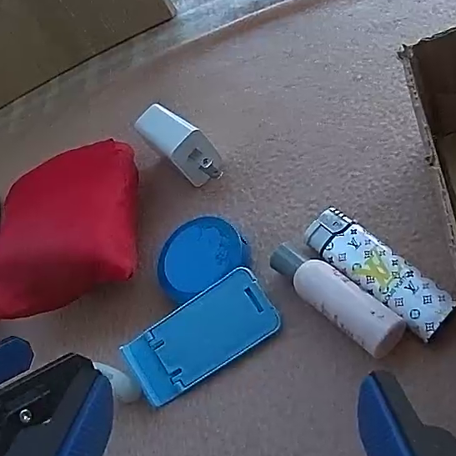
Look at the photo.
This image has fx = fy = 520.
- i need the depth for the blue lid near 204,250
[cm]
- 26.5 cm.
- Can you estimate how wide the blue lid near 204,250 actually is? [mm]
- 50 mm.
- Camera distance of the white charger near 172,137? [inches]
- 11.1 in.
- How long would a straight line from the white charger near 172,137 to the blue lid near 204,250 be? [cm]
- 6.9 cm.
